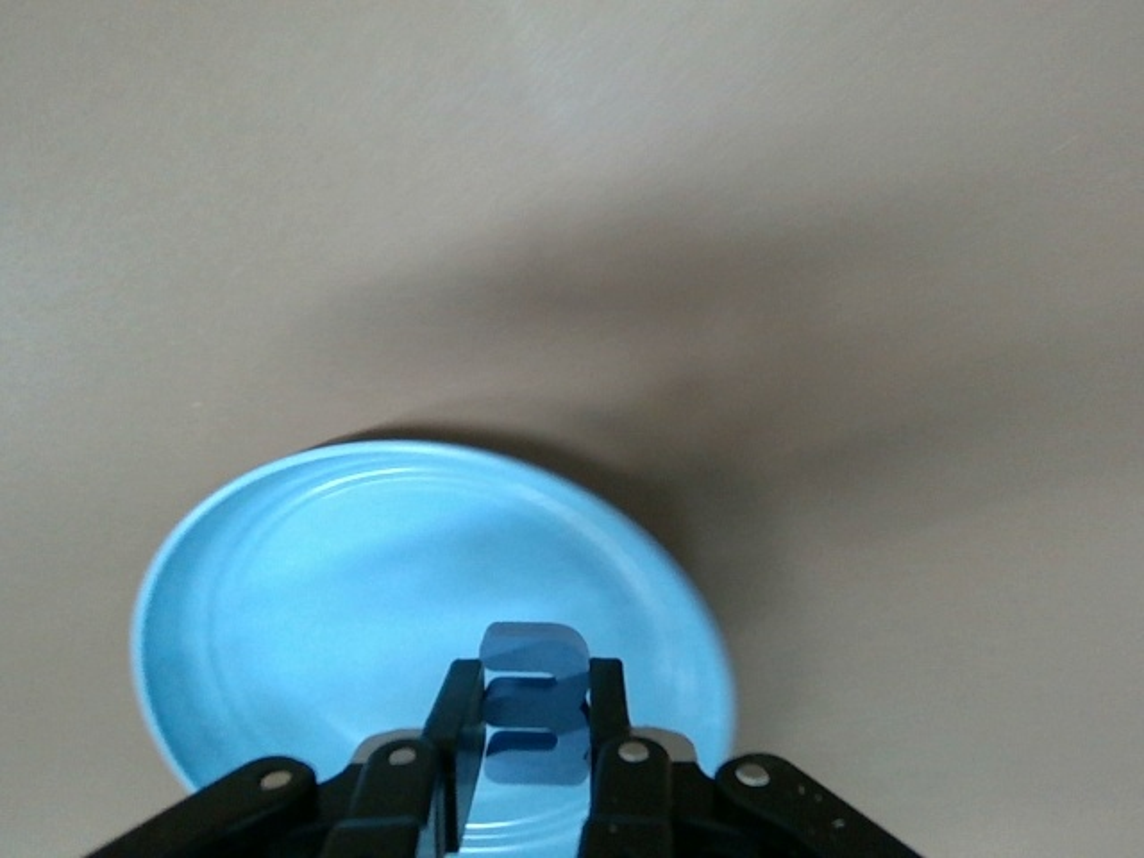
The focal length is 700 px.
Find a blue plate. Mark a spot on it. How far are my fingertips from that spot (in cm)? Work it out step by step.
Where the fingertips would meet: at (534, 698), depth ≈ 16.4 cm
Blue plate: at (308, 608), depth ≈ 23.8 cm
Forward = object depth − fingertip depth = 23.8 − 16.4 = 7.4 cm
Right of the fingertips ≈ -8.3 cm
Down from the fingertips ≈ -0.3 cm
Distance = √(forward² + right² + down²) = √(7.4² + (-8.3)² + (-0.3)²) = 11.1 cm
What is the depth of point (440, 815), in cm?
11.9
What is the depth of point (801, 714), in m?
0.248
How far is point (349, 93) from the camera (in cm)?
18.2
